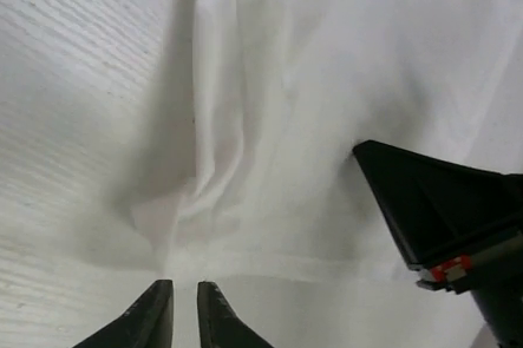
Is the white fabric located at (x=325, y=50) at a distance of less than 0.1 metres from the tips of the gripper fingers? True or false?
false
